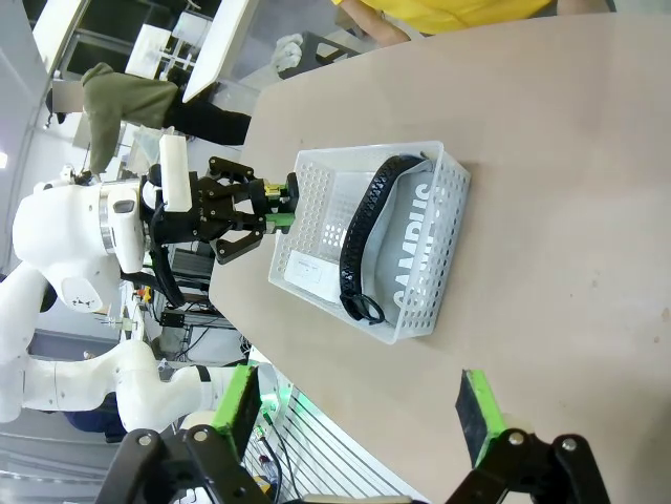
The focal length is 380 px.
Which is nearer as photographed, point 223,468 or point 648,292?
point 223,468

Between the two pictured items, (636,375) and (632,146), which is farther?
(632,146)

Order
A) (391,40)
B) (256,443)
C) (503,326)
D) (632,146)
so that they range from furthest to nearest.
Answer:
(256,443), (391,40), (503,326), (632,146)

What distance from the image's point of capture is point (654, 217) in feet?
0.804

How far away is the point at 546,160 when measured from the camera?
33.8 cm

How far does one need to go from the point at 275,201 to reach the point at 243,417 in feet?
1.150

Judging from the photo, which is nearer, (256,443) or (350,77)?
(350,77)

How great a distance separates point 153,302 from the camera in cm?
209.6

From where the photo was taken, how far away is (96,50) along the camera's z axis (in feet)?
15.058

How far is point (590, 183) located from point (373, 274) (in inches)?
9.70

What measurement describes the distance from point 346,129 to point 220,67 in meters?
1.134

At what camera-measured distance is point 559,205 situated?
0.323 metres

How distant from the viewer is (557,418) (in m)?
0.290

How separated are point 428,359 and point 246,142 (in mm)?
764

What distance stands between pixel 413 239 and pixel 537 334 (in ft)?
0.555

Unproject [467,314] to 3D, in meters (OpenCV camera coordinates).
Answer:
(0.142, 0.058, 0.393)

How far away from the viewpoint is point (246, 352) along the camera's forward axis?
8.375 feet

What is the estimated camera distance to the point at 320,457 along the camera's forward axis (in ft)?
2.457

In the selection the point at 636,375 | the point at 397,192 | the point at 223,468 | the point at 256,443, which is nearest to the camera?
the point at 223,468

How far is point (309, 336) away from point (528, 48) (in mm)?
524

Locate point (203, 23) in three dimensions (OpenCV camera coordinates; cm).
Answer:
(-156.3, -279.7, 366.8)

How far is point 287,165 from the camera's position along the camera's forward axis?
758 mm

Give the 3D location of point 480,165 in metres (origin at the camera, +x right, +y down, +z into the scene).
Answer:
(0.165, -0.109, 0.402)
